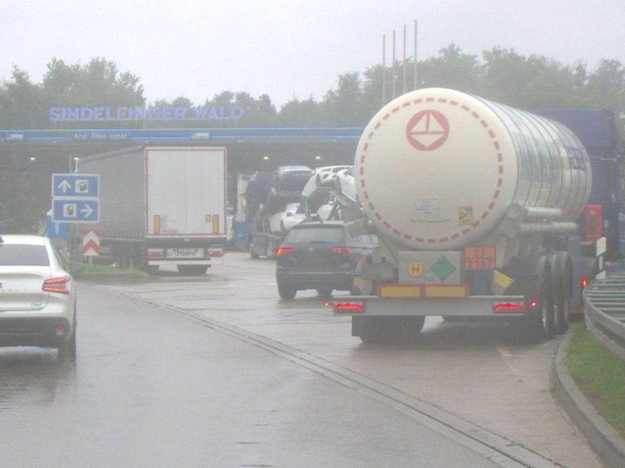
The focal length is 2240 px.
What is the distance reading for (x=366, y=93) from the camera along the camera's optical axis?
2836 centimetres

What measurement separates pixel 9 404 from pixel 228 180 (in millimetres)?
43792

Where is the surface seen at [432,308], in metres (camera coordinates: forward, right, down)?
(28.06, 1.49, 0.93)

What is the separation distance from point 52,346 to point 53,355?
185 millimetres

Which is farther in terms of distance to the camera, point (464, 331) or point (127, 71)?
point (127, 71)

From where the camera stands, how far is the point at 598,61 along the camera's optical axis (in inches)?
1105

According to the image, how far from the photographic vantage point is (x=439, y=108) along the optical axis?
2829 cm

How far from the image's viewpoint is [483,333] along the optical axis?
28.0 metres

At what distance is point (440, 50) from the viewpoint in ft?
92.5

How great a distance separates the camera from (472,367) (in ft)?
81.5

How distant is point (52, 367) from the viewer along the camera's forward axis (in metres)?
24.9

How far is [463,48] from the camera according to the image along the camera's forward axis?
28.3 meters

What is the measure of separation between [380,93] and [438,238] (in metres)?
1.96

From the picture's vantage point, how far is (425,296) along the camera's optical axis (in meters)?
28.0

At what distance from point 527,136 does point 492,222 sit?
45.3 inches

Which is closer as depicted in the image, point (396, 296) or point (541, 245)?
point (396, 296)

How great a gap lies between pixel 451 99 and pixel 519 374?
5.76 m

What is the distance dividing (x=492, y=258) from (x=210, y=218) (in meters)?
40.8

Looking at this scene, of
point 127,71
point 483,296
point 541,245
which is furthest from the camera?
point 127,71

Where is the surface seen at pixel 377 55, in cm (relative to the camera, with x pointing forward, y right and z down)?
(2840, 82, -224)

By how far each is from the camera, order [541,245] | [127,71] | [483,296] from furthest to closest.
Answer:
[127,71], [541,245], [483,296]

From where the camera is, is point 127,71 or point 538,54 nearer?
point 538,54

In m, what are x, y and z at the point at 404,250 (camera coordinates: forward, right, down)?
(28.56, 1.17, 0.21)
